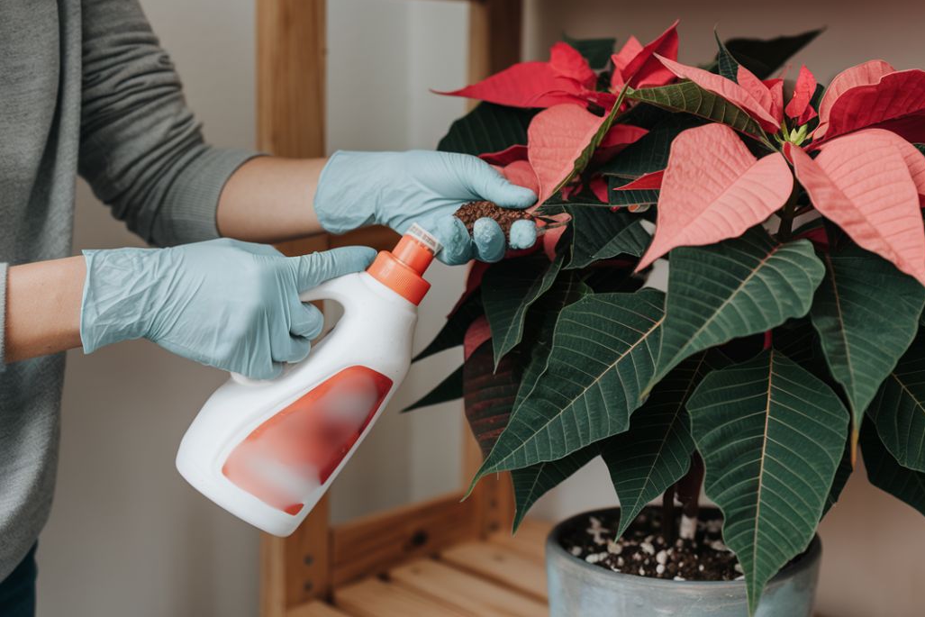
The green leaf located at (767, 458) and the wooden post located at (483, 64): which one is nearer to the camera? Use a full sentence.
From the camera's viewpoint, the closer of the green leaf located at (767, 458) and the wooden post located at (483, 64) is the green leaf.

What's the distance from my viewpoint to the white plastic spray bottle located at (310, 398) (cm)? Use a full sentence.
From where the picture was taken, the white plastic spray bottle located at (310, 398) is about 104.9 cm away.

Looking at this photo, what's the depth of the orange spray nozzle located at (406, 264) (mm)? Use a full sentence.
The orange spray nozzle located at (406, 264) appears at a camera distance of 1066 mm.

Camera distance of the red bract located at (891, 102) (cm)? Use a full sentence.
In camera coordinates, the red bract located at (891, 102) has a depth of 99.2 cm.

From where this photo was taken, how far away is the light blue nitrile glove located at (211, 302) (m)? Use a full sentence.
The light blue nitrile glove located at (211, 302) appears at a camera distance of 1.091 m.

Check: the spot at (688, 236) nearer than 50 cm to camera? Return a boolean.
false

